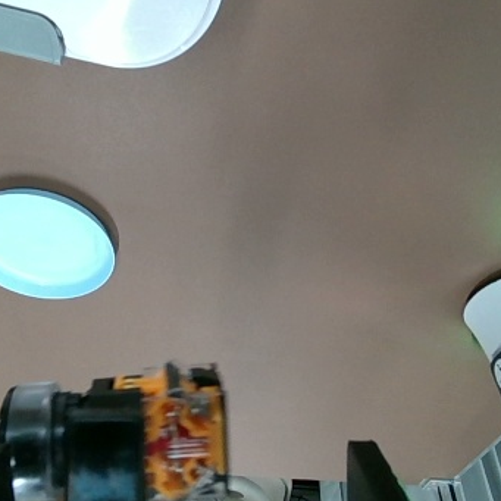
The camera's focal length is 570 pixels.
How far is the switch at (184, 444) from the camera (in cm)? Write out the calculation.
Real size ≈ 4.5 cm
Edges: (162, 368), (199, 496)
Size in pixels = √((199 − 162)² + (496 − 368)²) = 133 px
Depth = focal length × real size ÷ size in pixels = 570 × 4.5 ÷ 133 = 19.3 cm
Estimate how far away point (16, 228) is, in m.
0.678
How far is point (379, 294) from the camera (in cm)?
76.6
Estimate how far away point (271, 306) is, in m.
0.788
